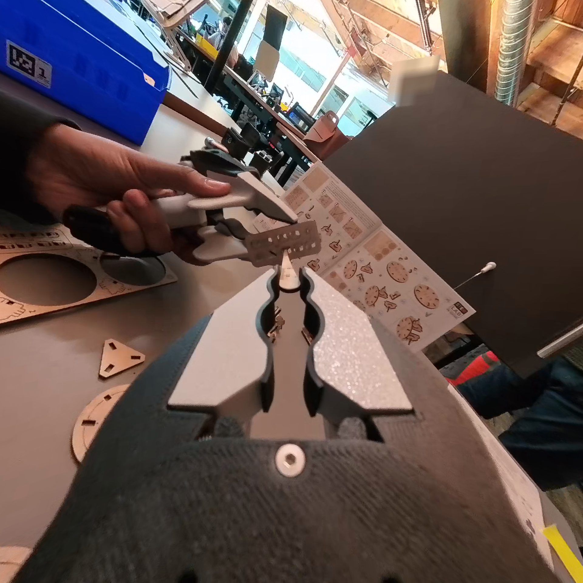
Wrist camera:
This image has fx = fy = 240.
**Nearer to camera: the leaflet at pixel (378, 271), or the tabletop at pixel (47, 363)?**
The tabletop.

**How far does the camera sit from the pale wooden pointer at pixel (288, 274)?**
140 millimeters.

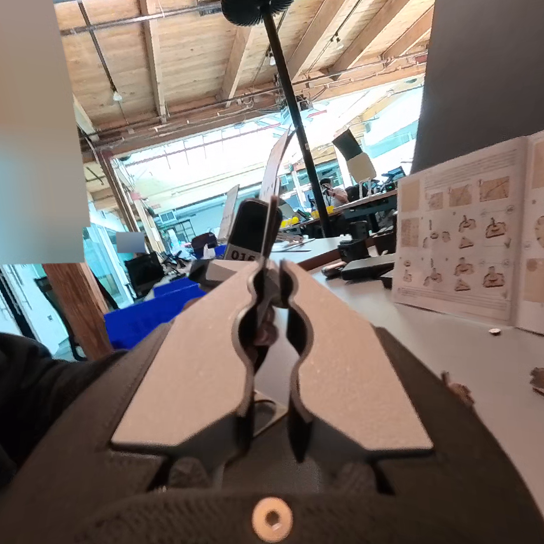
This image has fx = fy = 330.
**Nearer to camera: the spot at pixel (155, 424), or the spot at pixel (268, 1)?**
The spot at pixel (155, 424).

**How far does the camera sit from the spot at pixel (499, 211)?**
315 millimeters.

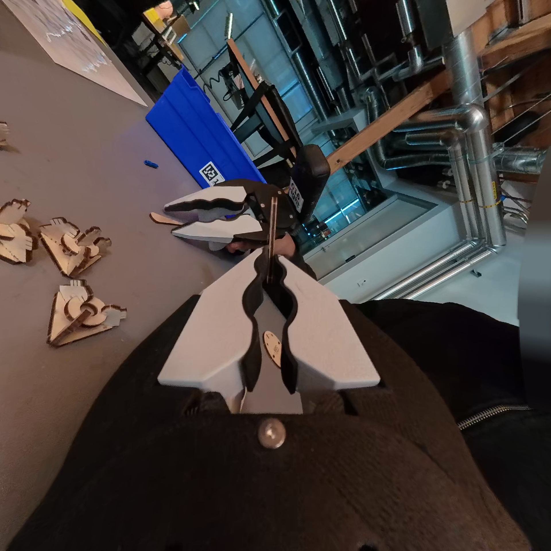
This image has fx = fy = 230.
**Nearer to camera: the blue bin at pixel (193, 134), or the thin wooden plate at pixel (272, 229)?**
The thin wooden plate.

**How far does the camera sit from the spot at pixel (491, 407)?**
236 millimeters.

